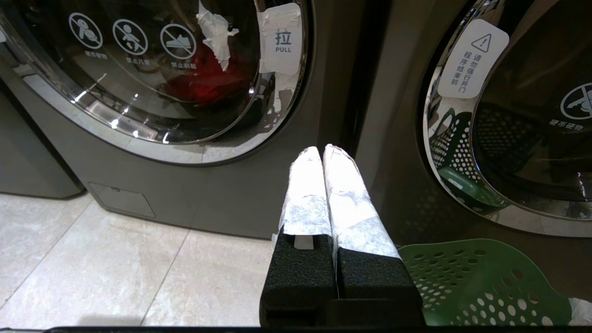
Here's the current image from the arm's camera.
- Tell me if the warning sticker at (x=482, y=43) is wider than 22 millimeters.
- Yes
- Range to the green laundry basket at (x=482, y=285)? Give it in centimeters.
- 59 centimeters
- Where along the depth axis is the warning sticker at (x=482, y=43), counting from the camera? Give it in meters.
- 0.35 meters
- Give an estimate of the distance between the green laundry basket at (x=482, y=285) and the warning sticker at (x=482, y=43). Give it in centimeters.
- 48 centimeters
